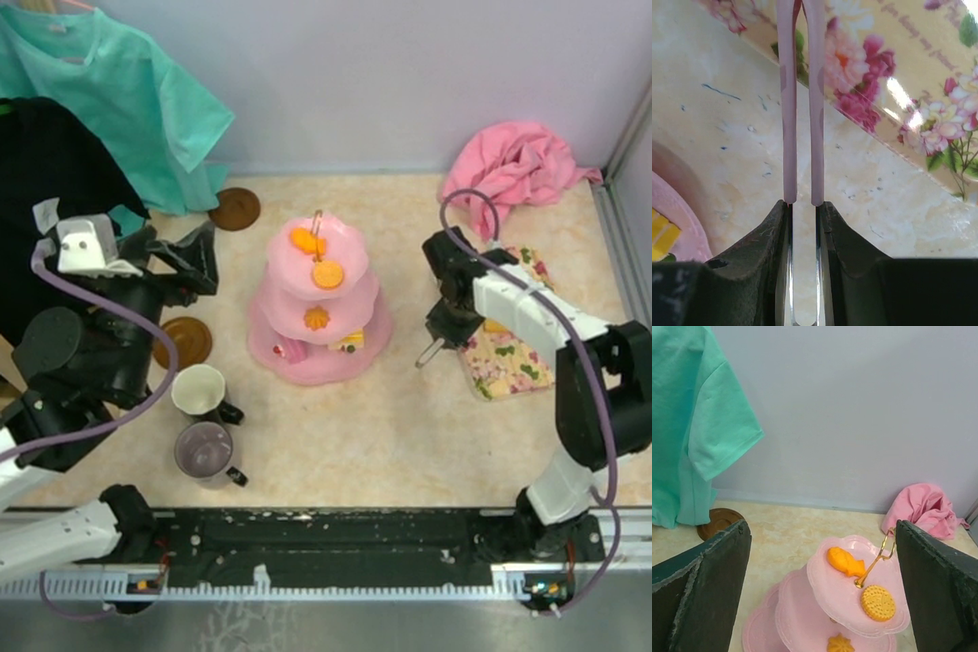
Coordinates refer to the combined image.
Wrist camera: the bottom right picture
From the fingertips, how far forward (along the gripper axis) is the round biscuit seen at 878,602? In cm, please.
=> About 5.2 cm
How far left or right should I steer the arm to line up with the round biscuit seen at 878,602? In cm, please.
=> 7.4 cm right
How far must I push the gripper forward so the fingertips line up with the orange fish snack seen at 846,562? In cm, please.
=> About 10.5 cm
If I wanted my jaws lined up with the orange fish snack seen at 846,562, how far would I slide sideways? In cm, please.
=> 3.2 cm right
